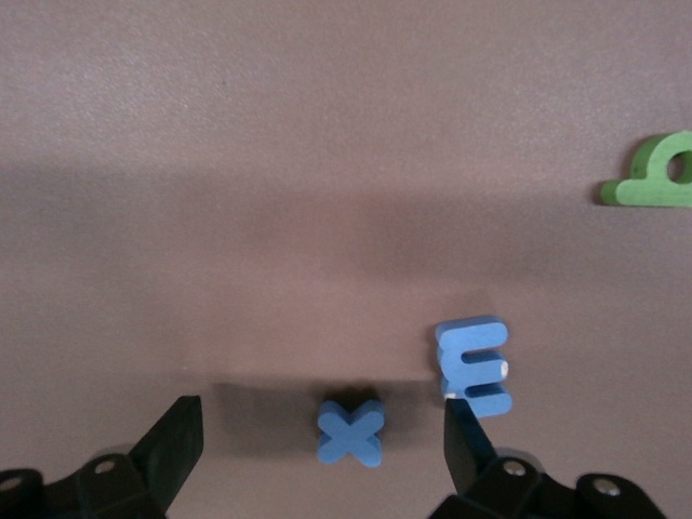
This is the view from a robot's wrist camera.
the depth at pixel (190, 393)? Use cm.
15 centimeters.

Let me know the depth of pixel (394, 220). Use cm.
14 centimeters.

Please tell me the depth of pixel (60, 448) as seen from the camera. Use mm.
158 millimeters.

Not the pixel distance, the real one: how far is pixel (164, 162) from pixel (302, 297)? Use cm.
6 centimeters.

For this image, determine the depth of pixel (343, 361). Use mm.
152 millimeters.

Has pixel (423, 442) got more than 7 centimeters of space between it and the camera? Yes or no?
Yes.

